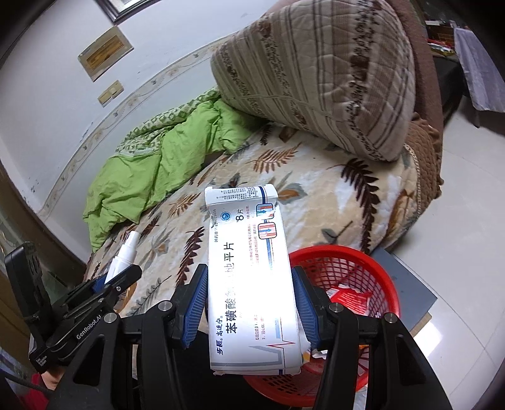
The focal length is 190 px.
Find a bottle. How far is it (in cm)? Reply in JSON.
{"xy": [125, 255], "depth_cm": 18.5}
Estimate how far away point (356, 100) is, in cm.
21.6
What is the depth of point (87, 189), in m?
0.944
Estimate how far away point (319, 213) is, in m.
0.309
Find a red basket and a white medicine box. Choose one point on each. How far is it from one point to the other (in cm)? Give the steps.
Red basket: at (372, 268), depth: about 18.8 cm
White medicine box: at (249, 284), depth: about 10.5 cm
Difference across the image: about 14.6 cm
Depth difference = 18.8 - 10.5 = 8.3 cm
Distance = sqrt(difference across the image^2 + depth difference^2) = sqrt(14.6^2 + 8.3^2) = 16.8 cm
